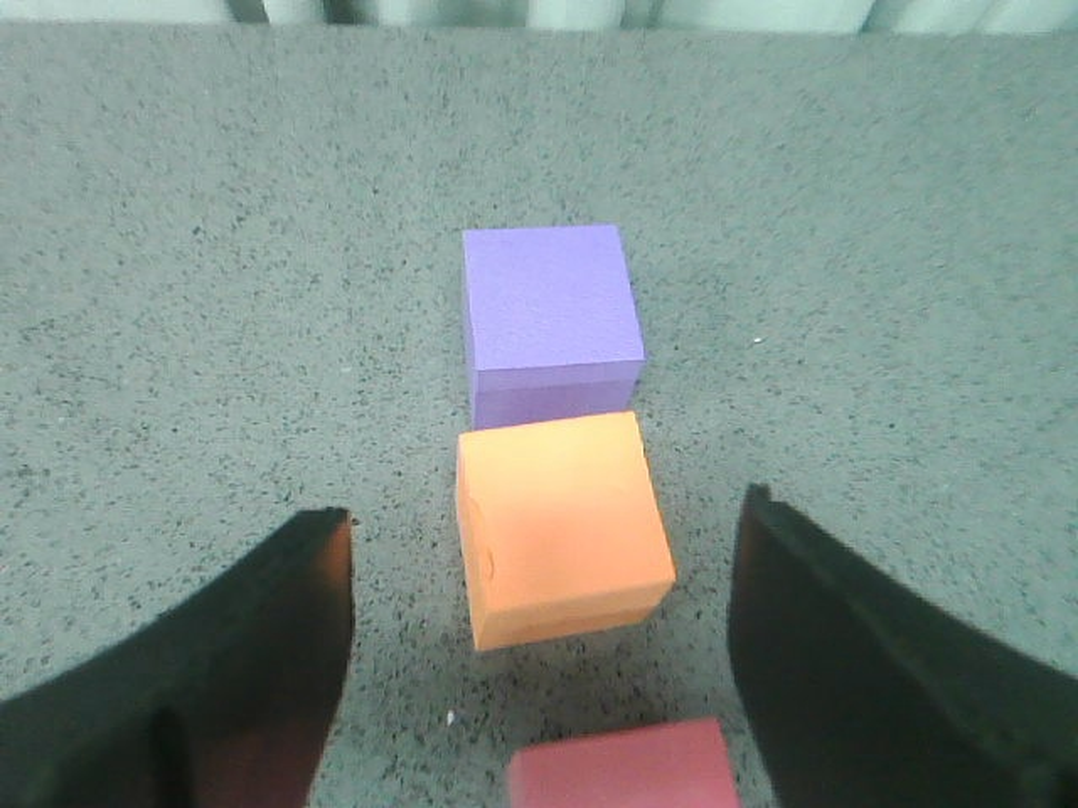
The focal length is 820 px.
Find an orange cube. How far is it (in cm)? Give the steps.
Location: (563, 537)
Opposite edges: (549, 421), (577, 631)
Span in the image = √((577 - 549)² + (631 - 421)²) = 212 px
True span ≈ 7.3 cm
Depth = focal length · true span / span in the image = 820 · 7.3 / 212 = 28.2 cm
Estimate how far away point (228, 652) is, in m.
0.08
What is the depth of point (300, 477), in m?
0.32
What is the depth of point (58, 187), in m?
0.38
